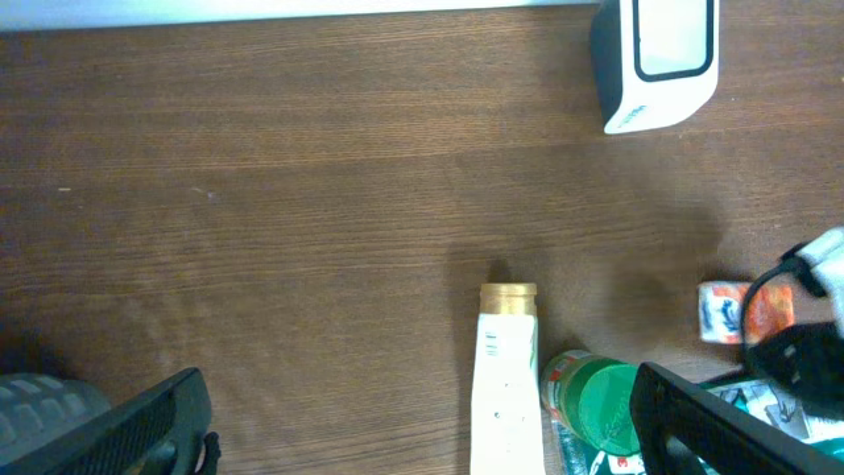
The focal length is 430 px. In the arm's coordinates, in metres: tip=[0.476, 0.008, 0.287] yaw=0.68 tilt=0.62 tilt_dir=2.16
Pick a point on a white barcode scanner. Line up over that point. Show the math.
White barcode scanner: pixel (654, 34)
Going straight down, the gripper lands at: (399, 327)
Offset right in the image ≈ 0.208 m
Offset up in the image ≈ 0.246 m
Image right, in the arm's axes = (cos(yaw), sin(yaw)) = (cos(0.68), sin(0.68)) = (0.778, 0.629)
Image up, in the arm's axes = (-sin(yaw), cos(yaw)) = (-0.629, 0.778)
Move = offset right × image right + offset up × image up = 0.208 × (0.778, 0.629) + 0.246 × (-0.629, 0.778) = (0.007, 0.322) m
New position = tip + move = (0.476, 0.008) + (0.007, 0.322) = (0.483, 0.330) m
Length of the move = √(0.007² + 0.322²) = 0.322 m
Lined up already (within 0.02 m)? 0.322 ≥ 0.02, so no
